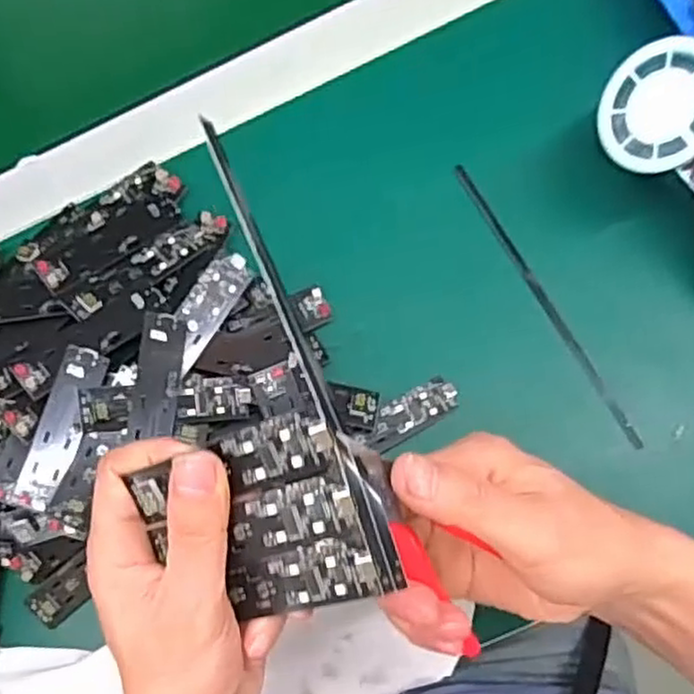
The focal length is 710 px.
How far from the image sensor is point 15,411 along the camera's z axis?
378mm

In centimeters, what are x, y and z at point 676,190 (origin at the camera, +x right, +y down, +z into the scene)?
(16.8, -7.1, 42.3)

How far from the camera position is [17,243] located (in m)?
0.452

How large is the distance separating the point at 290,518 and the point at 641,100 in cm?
29.1

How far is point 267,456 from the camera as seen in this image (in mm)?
259

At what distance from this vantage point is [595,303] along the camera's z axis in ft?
1.423

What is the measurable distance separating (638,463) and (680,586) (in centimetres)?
12.0

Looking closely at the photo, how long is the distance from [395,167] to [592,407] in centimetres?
18.9

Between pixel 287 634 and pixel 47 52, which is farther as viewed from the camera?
pixel 47 52

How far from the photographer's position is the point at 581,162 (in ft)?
1.483

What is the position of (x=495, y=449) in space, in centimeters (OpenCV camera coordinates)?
(5.9, 4.5, 29.5)

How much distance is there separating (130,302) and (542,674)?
425mm

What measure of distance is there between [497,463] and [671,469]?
0.172m

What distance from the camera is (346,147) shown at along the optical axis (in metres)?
0.493

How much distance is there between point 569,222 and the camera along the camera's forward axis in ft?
1.462

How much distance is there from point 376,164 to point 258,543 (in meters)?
0.293

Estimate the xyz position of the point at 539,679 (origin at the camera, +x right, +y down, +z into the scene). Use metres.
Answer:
(0.155, 0.268, 0.539)

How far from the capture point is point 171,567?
0.256m

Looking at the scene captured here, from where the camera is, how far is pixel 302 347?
26.9cm
